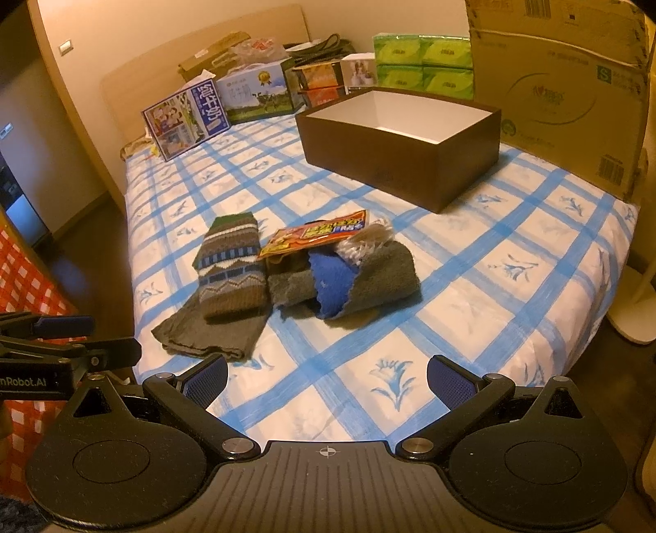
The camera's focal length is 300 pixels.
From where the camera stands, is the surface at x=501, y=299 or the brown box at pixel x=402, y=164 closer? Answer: The surface at x=501, y=299.
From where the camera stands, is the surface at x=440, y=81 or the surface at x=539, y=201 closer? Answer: The surface at x=539, y=201.
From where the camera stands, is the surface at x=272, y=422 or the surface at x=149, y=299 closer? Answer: The surface at x=272, y=422.
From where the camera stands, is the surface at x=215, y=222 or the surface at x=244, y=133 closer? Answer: The surface at x=215, y=222.
